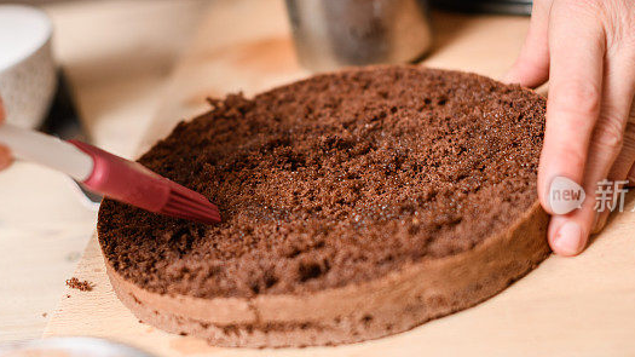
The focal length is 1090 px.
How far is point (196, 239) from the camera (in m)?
0.454
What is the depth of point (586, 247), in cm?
44.9
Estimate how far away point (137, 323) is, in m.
0.453
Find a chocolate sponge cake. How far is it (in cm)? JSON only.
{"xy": [338, 208], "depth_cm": 45.6}
